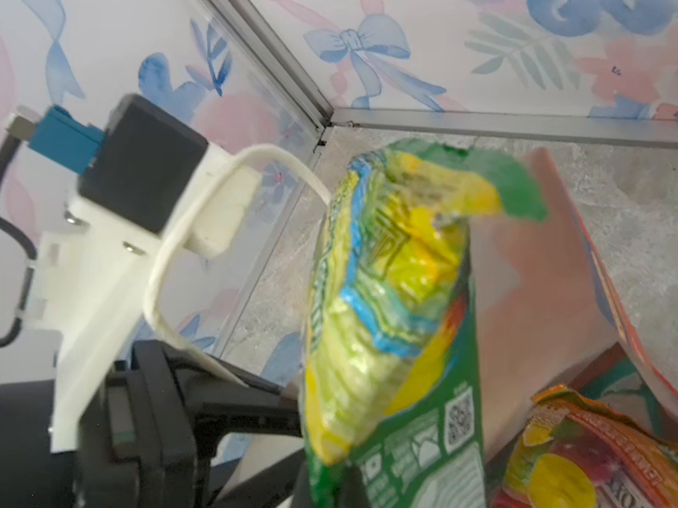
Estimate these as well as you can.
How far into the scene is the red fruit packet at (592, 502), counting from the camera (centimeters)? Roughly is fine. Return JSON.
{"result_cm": 25}

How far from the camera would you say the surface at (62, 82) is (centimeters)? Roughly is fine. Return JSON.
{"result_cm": 49}

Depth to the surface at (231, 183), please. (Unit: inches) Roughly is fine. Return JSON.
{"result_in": 6}

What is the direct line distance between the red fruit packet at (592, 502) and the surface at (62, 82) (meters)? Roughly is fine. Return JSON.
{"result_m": 0.52}

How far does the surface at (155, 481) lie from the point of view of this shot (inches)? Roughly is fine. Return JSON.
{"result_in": 6}

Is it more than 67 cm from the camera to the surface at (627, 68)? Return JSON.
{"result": false}

